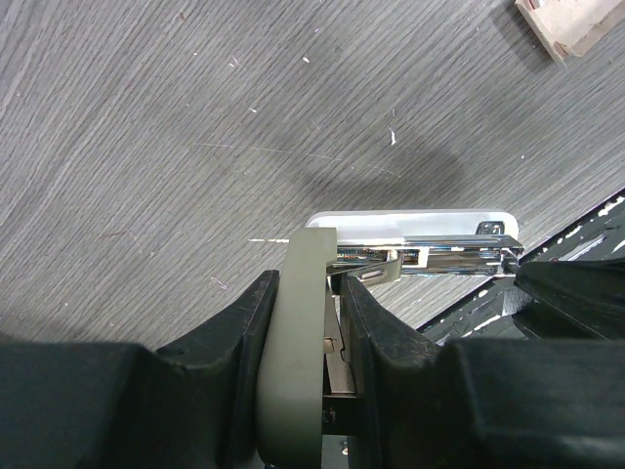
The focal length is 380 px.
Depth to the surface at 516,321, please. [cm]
15.5 centimeters

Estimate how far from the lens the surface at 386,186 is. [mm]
210 millimeters

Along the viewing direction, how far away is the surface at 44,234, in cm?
21.8 centimeters

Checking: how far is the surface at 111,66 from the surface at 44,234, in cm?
10.7 centimeters

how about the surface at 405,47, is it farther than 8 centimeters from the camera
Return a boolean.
True

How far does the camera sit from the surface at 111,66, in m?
0.176 meters

